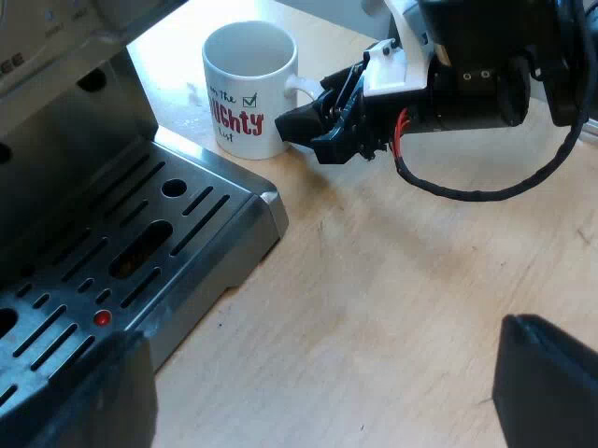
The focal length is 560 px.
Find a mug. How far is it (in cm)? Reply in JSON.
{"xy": [248, 89], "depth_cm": 46.2}
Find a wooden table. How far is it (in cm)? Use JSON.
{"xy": [402, 280], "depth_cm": 45.6}
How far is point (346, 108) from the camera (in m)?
0.406
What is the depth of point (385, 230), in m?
0.485
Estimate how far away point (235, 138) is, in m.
0.514
